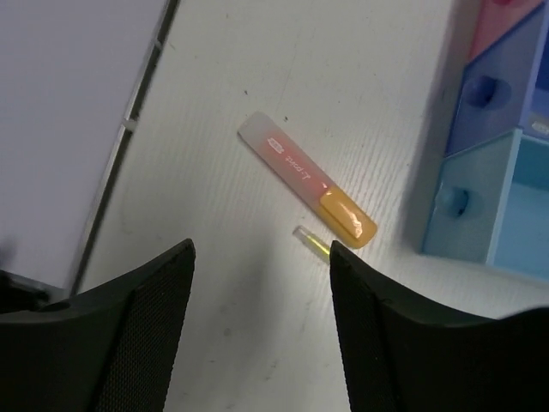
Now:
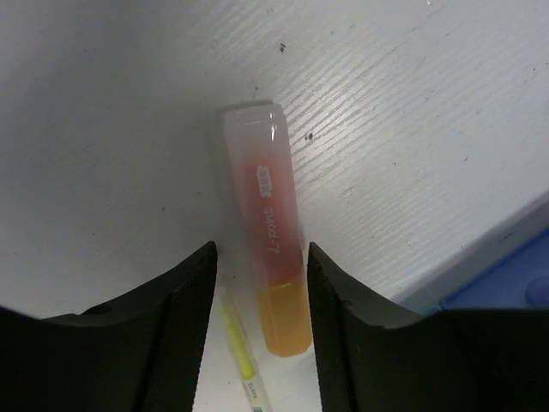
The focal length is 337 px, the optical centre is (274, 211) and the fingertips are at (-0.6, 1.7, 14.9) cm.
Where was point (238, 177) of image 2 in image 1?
[263, 153]
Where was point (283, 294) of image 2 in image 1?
[332, 198]
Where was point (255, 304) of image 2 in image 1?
[319, 221]
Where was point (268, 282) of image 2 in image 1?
[316, 199]
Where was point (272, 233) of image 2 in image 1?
[298, 168]
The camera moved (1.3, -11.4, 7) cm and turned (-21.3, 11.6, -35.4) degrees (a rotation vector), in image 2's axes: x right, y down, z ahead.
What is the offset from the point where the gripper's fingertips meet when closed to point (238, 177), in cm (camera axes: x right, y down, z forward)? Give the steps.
In image 1: (263, 153)
Lens distortion: small
Corrected for the turn = (263, 153) rotated by (21.3, -11.6, 35.4) degrees = (275, -3)
Parallax in y = -3 - 177 = -180 px
Pixels from centre = -3 - 211 = -214 px
Depth = (focal length · move down - pixels from centre · move ahead) / parallax = (337 · (-11.4) - (-214) · 7) / (-180) = (-3841.8 - (-1498)) / (-180) = -2343.8 / (-180) = 13.0 cm
Right of the camera = (x - centre x) · depth / focal length = (238 - 274) · 13.0 / 337 = -1.4 cm
Down from the camera = (y - centre y) · depth / focal length = (177 - 211) · 13.0 / 337 = -1.3 cm
From the fingertips = (right, down, depth) - fingertips = (-1.4, -1.3, 13.0) - (-0.6, 1.7, 14.9) = (-0.8, -3.0, -1.9) cm
Between the fingers? no
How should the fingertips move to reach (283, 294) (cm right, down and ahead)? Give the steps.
In image 1: (332, 198)
Lens distortion: small
Corrected for the turn = (332, 198) rotated by (21.3, -11.6, 35.4) degrees = (304, 92)
Parallax in y = 92 - 294 = -202 px
Pixels from centre = 92 - 211 = -119 px
Depth = (focal length · move down - pixels from centre · move ahead) / parallax = (337 · (-11.4) - (-119) · 7) / (-202) = (-3841.8 - (-833)) / (-202) = -3008.8 / (-202) = 14.9 cm
Right of the camera = (x - centre x) · depth / focal length = (283 - 274) · 14.9 / 337 = 0.4 cm
Down from the camera = (y - centre y) · depth / focal length = (294 - 211) · 14.9 / 337 = 3.7 cm
From the fingertips = (right, down, depth) - fingertips = (0.4, 3.7, 14.9) - (-0.6, 1.7, 14.9) = (1.0, 2.0, 0.0) cm
Between the fingers? maybe
